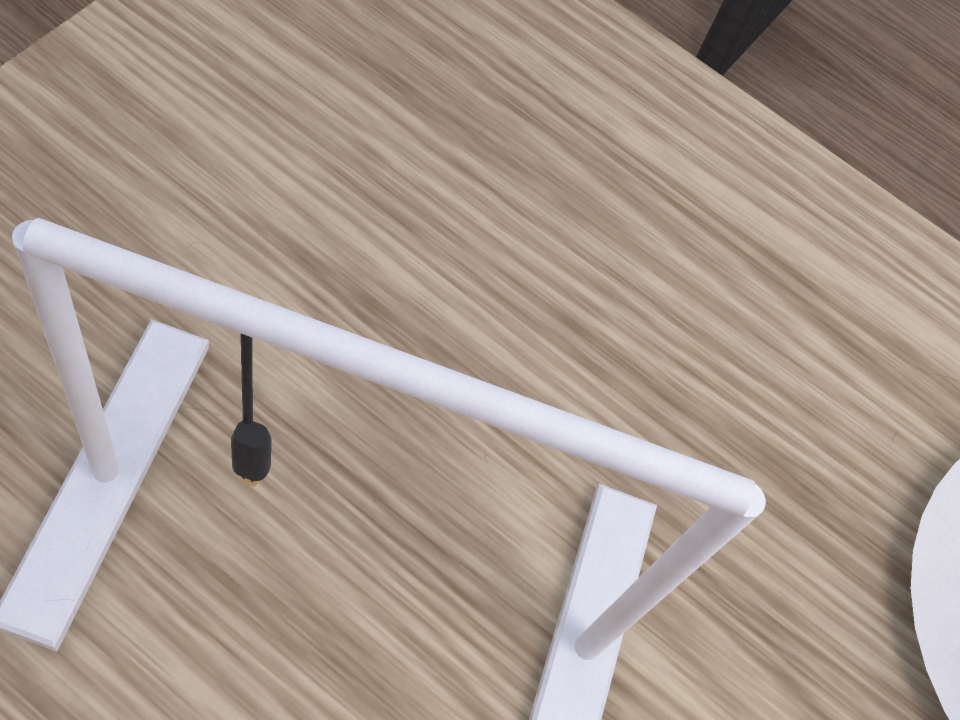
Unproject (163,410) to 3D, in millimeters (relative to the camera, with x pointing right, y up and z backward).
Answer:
(-149, -24, -555)

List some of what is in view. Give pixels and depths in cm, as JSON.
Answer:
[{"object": "plug", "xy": [251, 452], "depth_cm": 43.3}]

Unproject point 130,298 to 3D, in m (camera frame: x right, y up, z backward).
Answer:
(-0.176, 0.031, -0.592)

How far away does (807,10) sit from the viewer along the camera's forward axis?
2.023 metres

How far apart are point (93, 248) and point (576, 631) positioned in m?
0.292

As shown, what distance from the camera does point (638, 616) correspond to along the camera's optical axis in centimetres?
46.7

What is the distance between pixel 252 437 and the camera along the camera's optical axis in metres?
0.431

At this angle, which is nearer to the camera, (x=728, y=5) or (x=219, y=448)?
(x=219, y=448)

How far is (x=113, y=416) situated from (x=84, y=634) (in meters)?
0.100

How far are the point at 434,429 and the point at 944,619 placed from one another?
0.265 metres

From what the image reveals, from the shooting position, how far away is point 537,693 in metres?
0.533

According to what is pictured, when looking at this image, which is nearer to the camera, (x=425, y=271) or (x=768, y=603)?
(x=768, y=603)

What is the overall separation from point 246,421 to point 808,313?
35.5 cm

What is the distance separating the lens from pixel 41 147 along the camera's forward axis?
2.041 feet

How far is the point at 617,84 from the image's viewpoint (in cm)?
70.9

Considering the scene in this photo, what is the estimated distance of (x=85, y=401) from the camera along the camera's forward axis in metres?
0.458

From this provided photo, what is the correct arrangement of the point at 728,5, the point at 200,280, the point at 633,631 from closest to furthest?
the point at 200,280
the point at 633,631
the point at 728,5

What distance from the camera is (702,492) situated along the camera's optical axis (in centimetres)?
35.8
